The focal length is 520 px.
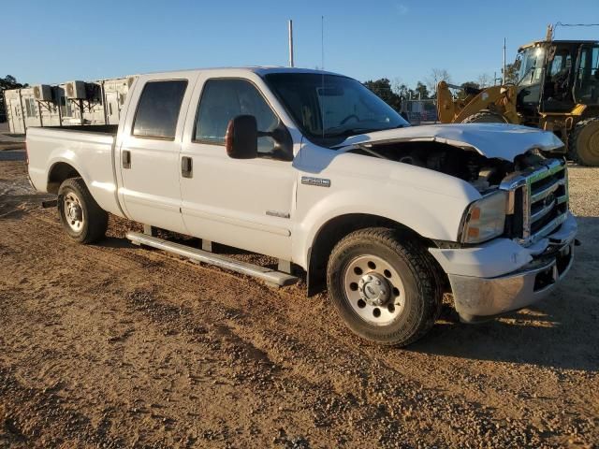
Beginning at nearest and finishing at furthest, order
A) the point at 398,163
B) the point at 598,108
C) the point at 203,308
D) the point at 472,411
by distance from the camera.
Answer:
the point at 472,411
the point at 398,163
the point at 203,308
the point at 598,108

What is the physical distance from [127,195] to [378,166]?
3.07 meters

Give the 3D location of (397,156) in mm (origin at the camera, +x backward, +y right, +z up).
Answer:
(-4066, 767, 532)

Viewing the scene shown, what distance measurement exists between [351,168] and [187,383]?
1.84 metres

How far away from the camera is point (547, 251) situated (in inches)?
144

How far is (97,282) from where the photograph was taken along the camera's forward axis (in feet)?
17.3

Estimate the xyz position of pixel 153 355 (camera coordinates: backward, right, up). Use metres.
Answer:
(-3.70, -1.05, -0.94)

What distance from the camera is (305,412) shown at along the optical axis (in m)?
3.01

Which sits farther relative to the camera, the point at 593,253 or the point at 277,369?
the point at 593,253

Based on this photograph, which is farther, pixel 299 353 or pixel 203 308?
pixel 203 308

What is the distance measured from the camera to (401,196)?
3.48 metres

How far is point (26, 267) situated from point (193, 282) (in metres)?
2.05

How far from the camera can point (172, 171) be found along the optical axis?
4.97 metres

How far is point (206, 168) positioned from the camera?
4.66m

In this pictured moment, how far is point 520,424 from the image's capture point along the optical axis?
286 cm

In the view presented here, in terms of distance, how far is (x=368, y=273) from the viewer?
378cm

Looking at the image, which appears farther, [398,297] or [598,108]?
[598,108]

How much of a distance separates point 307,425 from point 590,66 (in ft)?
46.4

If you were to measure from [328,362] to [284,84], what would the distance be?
2.36m

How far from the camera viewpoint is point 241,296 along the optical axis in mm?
4836

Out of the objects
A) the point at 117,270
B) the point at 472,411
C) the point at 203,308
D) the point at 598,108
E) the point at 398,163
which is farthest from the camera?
the point at 598,108

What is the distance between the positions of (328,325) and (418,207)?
4.40ft

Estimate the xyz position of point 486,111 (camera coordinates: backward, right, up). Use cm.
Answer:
(-1356, 488, 295)
